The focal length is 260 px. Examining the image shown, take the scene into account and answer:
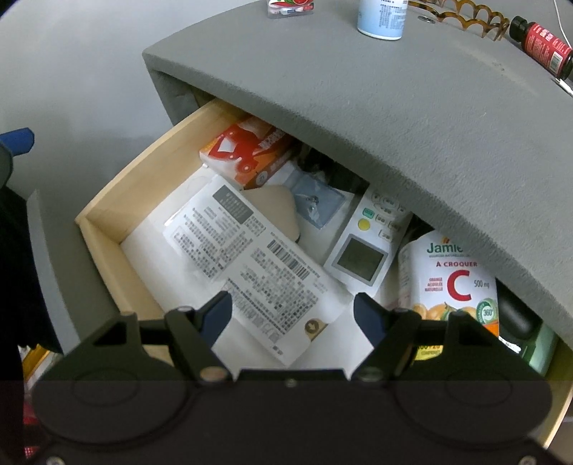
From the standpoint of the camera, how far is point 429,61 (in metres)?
0.192

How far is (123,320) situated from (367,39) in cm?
29.8

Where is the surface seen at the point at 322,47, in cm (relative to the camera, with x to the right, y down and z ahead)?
(2.6, -17.0, 20.1)

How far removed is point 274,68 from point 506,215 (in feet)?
0.642

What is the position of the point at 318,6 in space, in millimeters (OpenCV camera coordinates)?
(35, -317, 271)

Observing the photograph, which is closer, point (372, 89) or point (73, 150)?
point (372, 89)

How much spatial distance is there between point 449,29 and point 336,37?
0.692 feet

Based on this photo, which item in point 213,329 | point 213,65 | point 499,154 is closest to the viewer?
point 213,329

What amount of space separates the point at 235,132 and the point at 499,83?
12.52 inches

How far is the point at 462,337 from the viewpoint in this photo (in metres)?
0.066

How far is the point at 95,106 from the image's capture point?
0.915ft

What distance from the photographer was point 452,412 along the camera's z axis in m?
0.038

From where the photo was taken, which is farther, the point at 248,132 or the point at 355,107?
the point at 248,132

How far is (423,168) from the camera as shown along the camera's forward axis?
133 millimetres

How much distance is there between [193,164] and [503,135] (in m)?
0.327

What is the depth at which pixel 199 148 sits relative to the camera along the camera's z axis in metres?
0.298

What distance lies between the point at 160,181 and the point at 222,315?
9.22 inches

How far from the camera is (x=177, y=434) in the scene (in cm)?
3.6

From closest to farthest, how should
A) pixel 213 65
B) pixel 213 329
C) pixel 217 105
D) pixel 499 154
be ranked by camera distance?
1. pixel 213 329
2. pixel 499 154
3. pixel 213 65
4. pixel 217 105

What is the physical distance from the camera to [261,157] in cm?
29.2

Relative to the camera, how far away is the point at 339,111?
0.156 m

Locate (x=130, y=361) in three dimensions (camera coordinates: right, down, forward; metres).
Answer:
(-0.042, 0.034, 0.052)

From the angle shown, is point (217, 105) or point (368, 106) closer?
point (368, 106)
